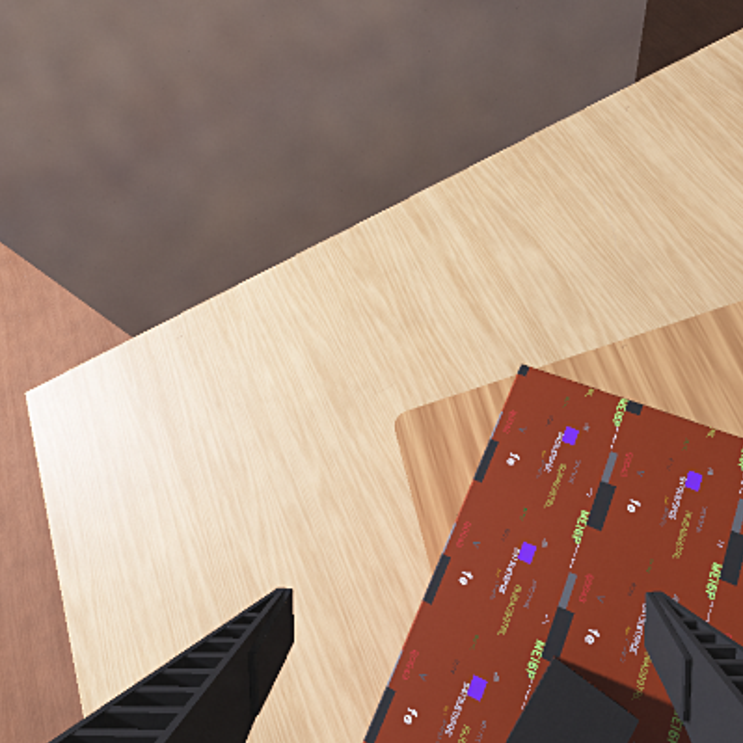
Input: How far ahead along the tool axis is the block @ (x=570, y=730) from the TCP (millimeters)? Roughly is fine.
Output: around 35 mm
Input: How far forward of the tool tip is the box @ (x=580, y=580), along the tool axis (millimeters)? Roughly is fine.
Output: around 88 mm
Input: What's the fingertip-to-target distance if the target is pixel (x=388, y=701) (millimeters)? Roughly is fine.
Output: around 110 mm
Input: on the wrist cam picture how far up or down is the block @ (x=570, y=730) from where the fingers aim
In millimeters, please. Roughly is fine.
Output: 60 mm down
Input: In order to align with the box @ (x=580, y=580), should the arm translate left or right?
Output: right
Input: How far laterally do the gripper fingers have to travel to be aligned with the block @ (x=570, y=730) (millimeters)? Roughly is fine.
Output: 35 mm right
